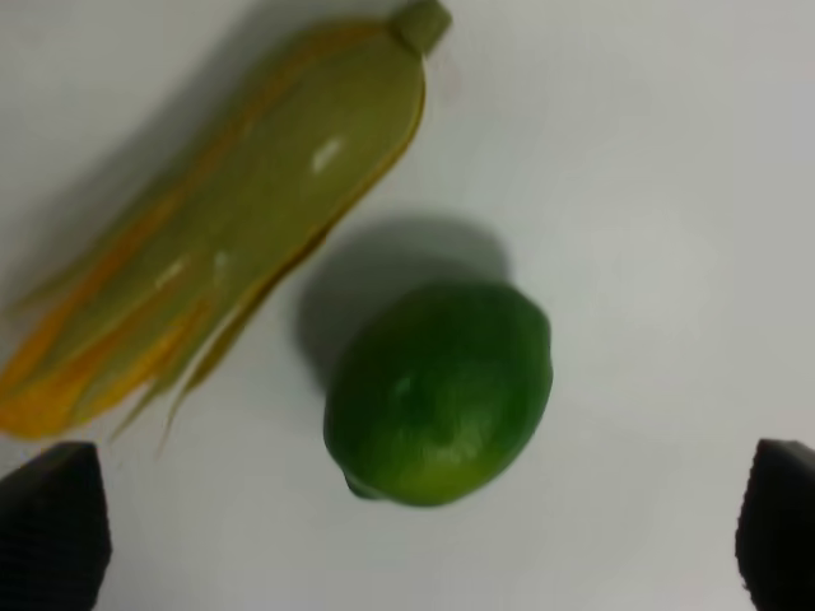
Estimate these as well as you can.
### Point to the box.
Box not visible.

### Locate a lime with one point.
(439, 393)

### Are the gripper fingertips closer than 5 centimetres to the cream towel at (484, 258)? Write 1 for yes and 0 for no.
Not in frame.

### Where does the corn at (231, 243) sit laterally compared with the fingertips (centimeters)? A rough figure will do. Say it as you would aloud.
Five centimetres left.

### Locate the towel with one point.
Not in this picture.

